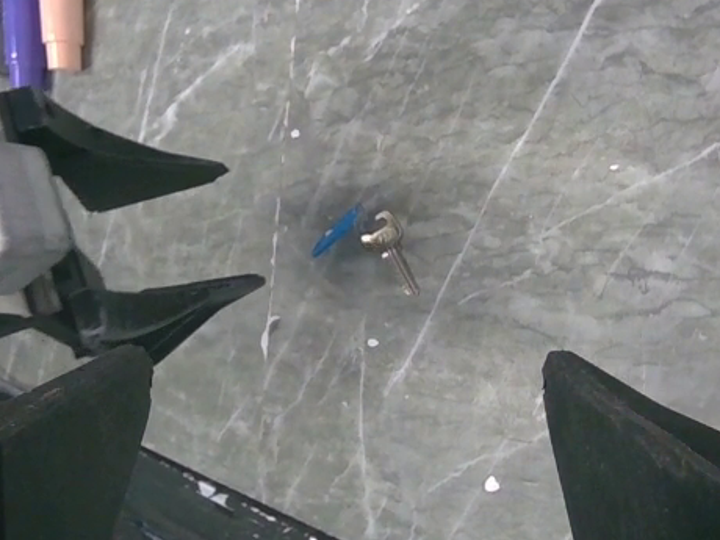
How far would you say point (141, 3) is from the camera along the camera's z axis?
20.32 inches

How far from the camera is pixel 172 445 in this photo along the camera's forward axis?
525mm

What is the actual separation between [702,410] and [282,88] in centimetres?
30.8

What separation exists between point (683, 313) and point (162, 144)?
378mm

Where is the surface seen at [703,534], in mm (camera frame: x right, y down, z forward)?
(39, 30, 76)

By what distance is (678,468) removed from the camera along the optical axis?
8.3cm

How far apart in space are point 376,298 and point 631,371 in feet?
0.496

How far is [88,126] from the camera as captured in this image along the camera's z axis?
1.037ft

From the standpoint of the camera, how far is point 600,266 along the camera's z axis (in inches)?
13.19

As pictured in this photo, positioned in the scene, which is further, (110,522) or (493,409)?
(493,409)

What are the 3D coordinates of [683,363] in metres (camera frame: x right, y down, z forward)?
(0.152, 0.044, 0.315)

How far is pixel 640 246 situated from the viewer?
323mm

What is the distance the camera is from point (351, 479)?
0.430 meters

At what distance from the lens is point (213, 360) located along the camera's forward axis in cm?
49.4

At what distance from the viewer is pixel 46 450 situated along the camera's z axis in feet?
0.336

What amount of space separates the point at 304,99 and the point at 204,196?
110 mm

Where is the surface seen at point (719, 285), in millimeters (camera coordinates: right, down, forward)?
(163, 7, 305)

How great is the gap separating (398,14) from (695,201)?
194 mm

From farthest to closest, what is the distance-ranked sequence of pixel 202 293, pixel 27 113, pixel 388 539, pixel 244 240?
1. pixel 244 240
2. pixel 388 539
3. pixel 202 293
4. pixel 27 113

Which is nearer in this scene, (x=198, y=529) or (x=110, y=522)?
(x=110, y=522)

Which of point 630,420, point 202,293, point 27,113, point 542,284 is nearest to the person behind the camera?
point 630,420

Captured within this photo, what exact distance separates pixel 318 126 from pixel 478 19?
0.389 feet

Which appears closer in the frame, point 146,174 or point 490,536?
point 146,174
